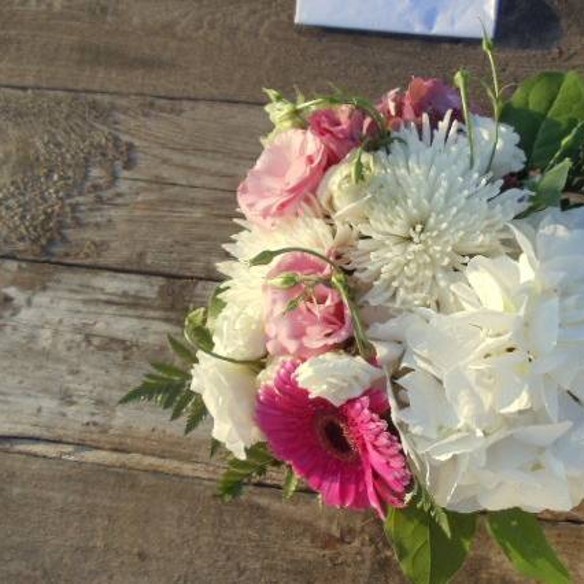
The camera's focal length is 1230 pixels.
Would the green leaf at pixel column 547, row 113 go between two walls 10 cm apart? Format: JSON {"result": true}
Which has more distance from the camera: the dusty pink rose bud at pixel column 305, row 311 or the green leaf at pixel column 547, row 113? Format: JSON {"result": "green leaf"}
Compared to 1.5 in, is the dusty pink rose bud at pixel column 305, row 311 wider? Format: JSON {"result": true}
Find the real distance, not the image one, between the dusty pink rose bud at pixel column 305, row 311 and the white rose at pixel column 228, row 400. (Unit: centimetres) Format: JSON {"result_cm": 6.1}
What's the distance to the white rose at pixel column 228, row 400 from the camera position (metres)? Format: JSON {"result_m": 0.611}
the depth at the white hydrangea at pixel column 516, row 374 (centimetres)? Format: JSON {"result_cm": 55.9}
